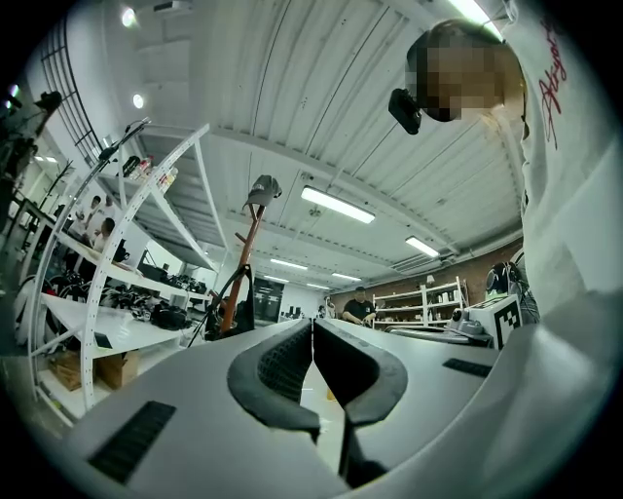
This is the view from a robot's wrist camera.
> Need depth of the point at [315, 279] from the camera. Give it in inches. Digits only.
205.2
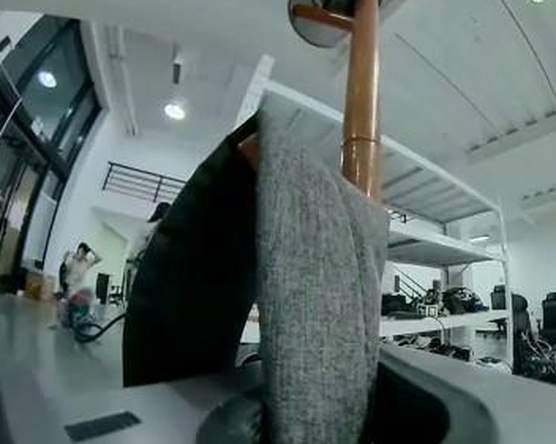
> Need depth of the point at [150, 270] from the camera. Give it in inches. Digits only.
4.5
